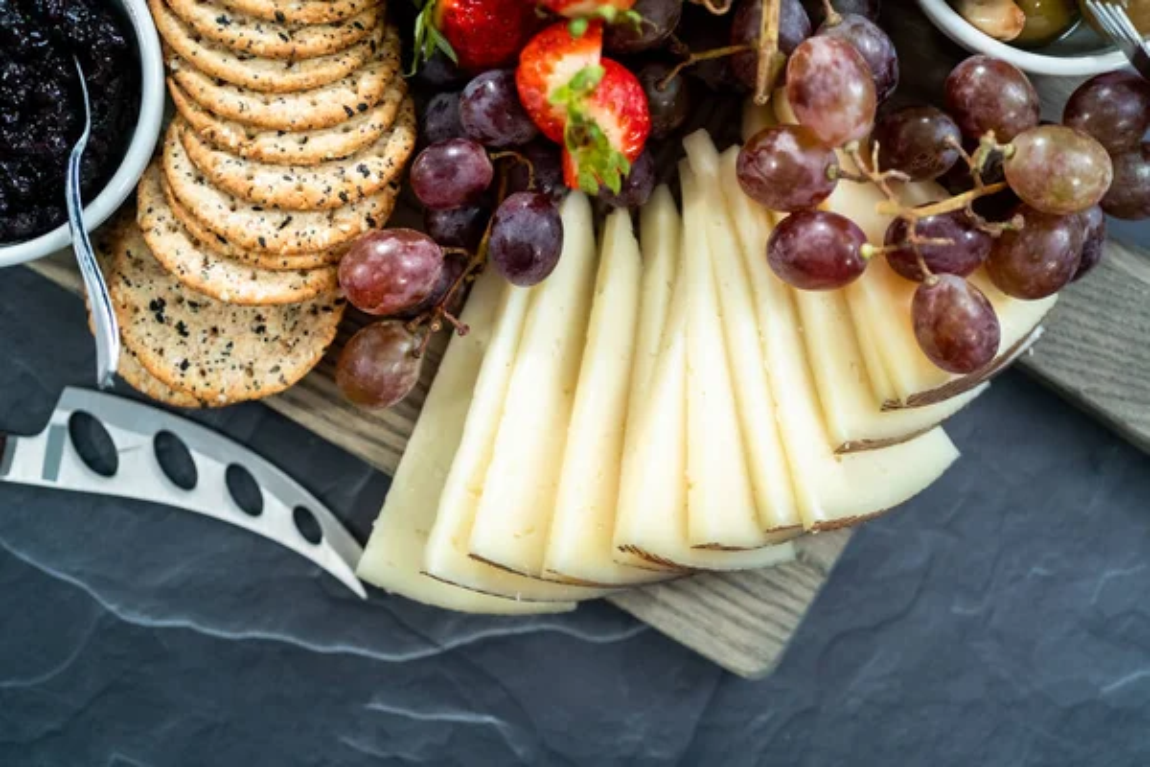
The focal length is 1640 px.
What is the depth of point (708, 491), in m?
0.394
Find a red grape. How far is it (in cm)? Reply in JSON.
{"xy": [830, 91], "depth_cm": 36.3}
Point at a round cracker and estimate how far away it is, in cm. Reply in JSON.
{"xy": [267, 219], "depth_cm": 39.0}
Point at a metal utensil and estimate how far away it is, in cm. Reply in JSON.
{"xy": [89, 255], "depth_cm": 38.1}
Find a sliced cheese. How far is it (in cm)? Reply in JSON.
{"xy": [746, 353], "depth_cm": 39.7}
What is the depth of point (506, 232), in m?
0.384
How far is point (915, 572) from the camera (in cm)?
47.8
